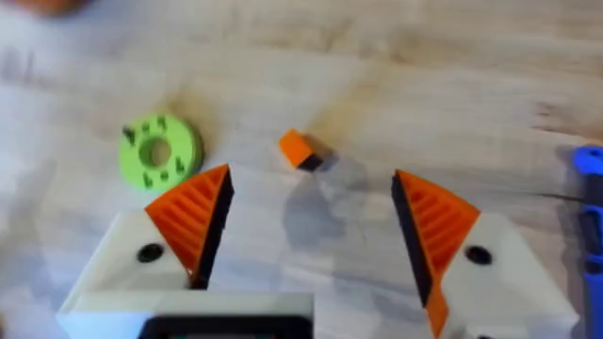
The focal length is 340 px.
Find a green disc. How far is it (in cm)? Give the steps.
Position in the image: (160, 132)
Edge pixels: (123, 171), (194, 131)
Size in pixels = sqrt((194 - 123)**2 + (171 - 131)**2) = 81 px
Real size ~ 8.9 cm
Depth = focal length * real size / size in pixels = 340 * 8.9 / 81 = 37.4 cm
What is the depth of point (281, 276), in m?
0.35
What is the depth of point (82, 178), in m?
0.40
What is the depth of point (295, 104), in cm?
36.3
